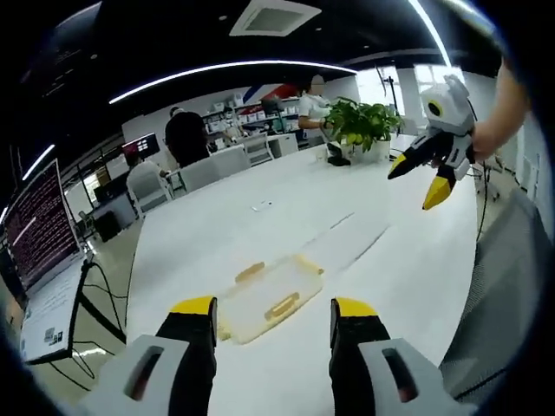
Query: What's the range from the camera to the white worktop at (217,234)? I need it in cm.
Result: 50.7 centimeters.
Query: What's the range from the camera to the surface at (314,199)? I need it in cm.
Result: 56.2 centimeters.
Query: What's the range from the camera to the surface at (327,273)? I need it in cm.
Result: 30.2 centimeters.
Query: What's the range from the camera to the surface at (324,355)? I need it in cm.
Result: 17.6 centimeters.
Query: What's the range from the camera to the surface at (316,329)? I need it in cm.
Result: 21.4 centimeters.
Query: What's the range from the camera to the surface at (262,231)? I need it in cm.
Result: 47.0 centimeters.
